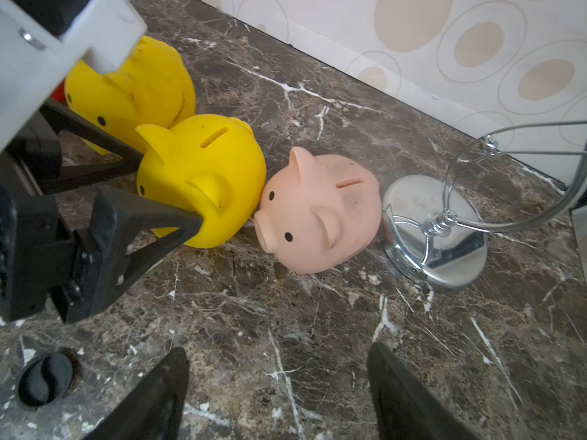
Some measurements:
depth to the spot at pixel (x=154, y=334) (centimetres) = 21.1
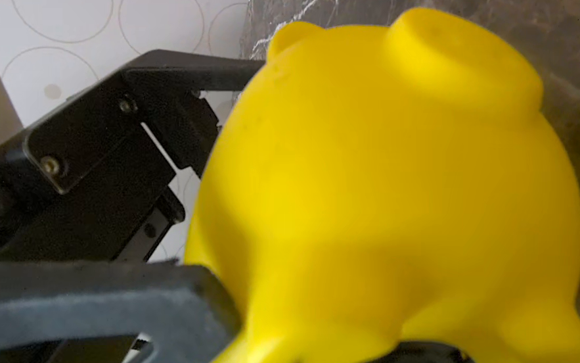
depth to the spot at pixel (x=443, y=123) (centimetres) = 8.4
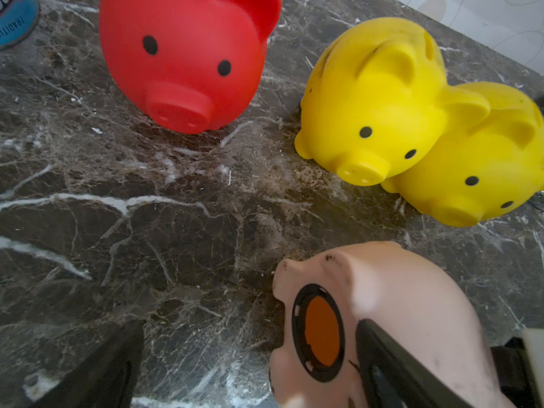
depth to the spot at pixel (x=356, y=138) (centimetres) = 16.1
